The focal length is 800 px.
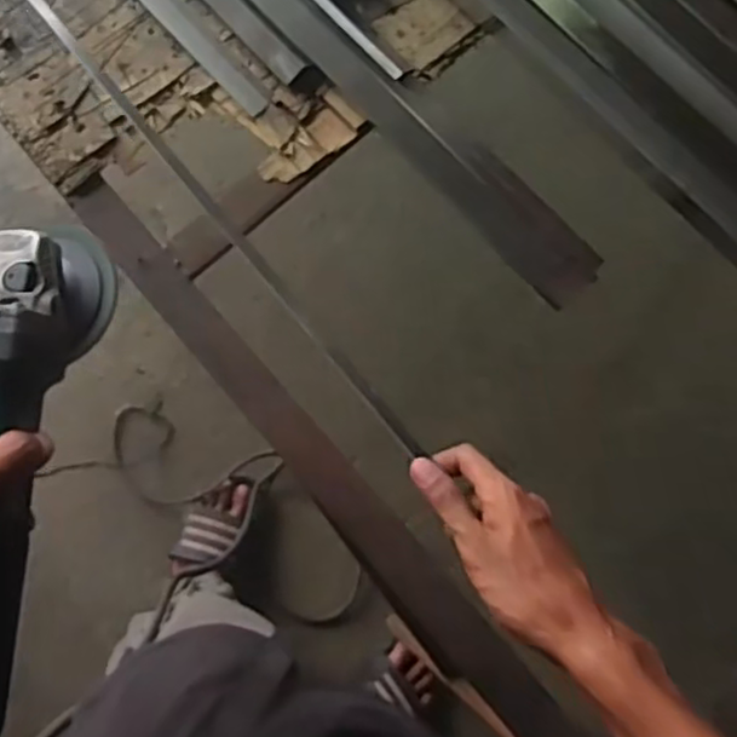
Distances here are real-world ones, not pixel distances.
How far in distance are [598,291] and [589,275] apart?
0.78 metres

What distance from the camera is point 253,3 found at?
2.167 ft

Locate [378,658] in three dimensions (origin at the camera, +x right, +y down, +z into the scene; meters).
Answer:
(-0.007, 0.425, 1.387)

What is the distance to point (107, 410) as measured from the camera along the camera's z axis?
1383mm

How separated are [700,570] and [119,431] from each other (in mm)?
910

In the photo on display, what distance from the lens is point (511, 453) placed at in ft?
4.75

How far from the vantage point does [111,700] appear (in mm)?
597

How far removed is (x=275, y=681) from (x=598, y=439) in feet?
3.19

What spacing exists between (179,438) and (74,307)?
0.93 metres

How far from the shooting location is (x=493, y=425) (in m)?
1.44

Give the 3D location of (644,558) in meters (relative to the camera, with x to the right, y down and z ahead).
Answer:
(0.394, 0.264, 1.431)

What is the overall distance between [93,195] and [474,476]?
0.36 metres

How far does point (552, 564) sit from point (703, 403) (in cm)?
94.2

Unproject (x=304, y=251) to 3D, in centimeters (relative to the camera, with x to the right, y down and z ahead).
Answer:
(-12.1, -21.4, 143.7)

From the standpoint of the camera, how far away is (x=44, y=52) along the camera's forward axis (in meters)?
0.64

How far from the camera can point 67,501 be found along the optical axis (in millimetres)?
1277

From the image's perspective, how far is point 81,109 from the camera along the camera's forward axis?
2.093 ft

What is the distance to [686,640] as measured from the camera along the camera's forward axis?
1404mm
